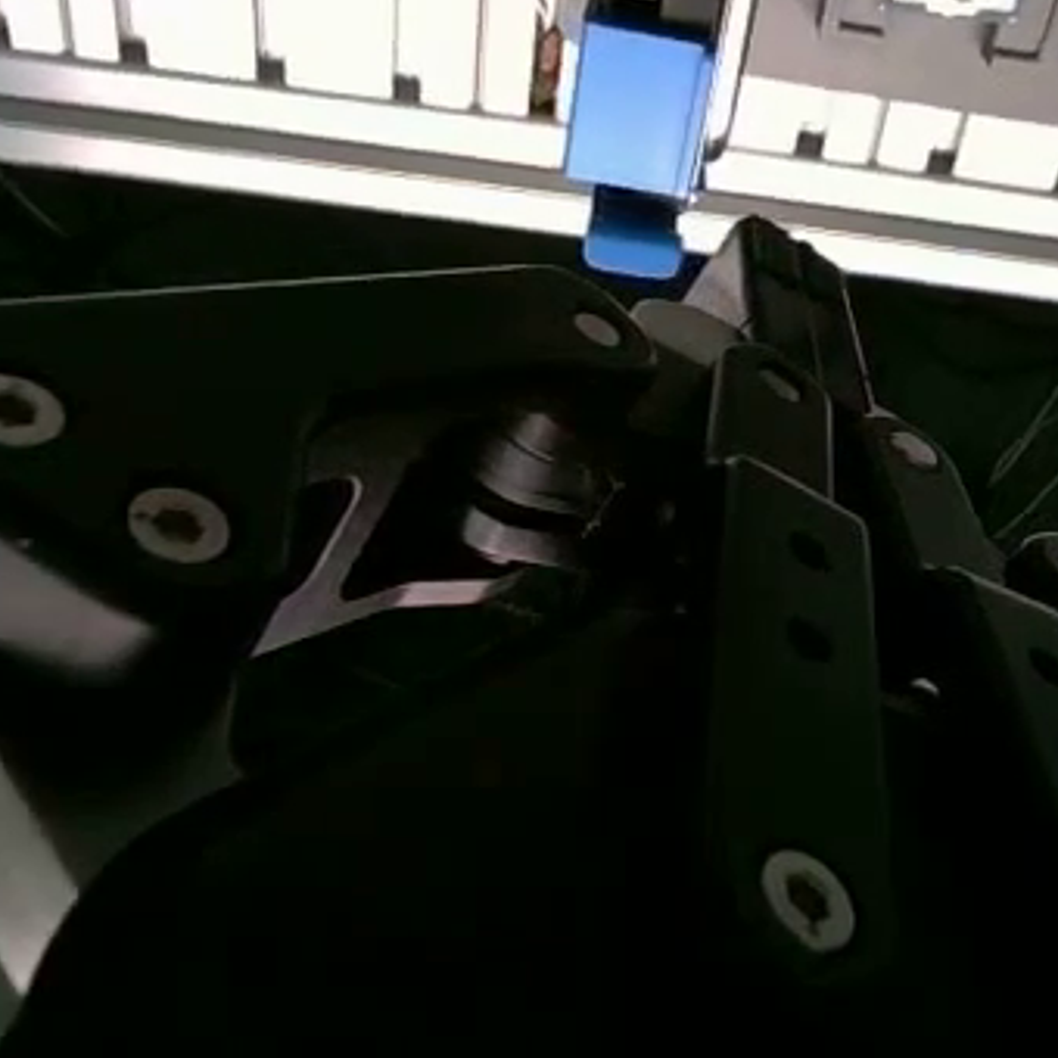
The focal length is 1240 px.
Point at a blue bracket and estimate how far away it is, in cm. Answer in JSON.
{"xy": [645, 85], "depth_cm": 19.2}
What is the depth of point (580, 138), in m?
0.197
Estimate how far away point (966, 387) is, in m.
1.418
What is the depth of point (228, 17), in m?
0.350
